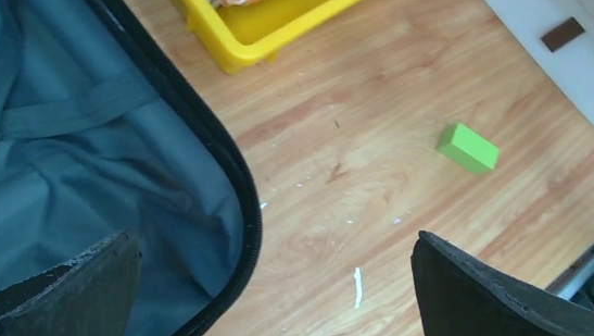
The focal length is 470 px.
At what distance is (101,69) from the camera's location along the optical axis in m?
0.284

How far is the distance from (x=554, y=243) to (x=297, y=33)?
334mm

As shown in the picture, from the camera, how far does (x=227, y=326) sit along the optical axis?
354 millimetres

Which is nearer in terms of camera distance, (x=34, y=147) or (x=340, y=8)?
(x=34, y=147)

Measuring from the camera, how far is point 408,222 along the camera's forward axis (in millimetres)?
429

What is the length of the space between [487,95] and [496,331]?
45.1 cm

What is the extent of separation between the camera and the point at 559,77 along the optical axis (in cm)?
52.9

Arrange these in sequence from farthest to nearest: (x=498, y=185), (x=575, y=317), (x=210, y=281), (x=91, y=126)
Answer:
(x=498, y=185), (x=91, y=126), (x=210, y=281), (x=575, y=317)

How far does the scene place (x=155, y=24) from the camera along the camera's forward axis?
1.308 feet

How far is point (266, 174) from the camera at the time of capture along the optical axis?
39.7cm

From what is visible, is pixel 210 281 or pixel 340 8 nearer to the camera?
pixel 210 281

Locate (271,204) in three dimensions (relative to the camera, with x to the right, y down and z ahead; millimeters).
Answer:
(-22, 31, 391)

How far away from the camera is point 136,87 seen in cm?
28.0

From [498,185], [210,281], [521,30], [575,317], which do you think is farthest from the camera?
[521,30]

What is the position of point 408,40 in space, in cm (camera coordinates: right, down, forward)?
(11.3, -12.9, 48.4)

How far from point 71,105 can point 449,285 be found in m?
0.283

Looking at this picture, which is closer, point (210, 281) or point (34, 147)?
point (210, 281)

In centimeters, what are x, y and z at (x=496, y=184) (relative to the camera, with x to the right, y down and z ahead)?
(19.9, 1.7, 47.4)

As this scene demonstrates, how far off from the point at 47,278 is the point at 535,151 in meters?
0.507

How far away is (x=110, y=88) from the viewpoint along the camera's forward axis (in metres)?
0.284

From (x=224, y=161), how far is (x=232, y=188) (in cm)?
1.7

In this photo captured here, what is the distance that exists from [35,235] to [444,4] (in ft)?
1.474

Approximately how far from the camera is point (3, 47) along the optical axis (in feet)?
1.033
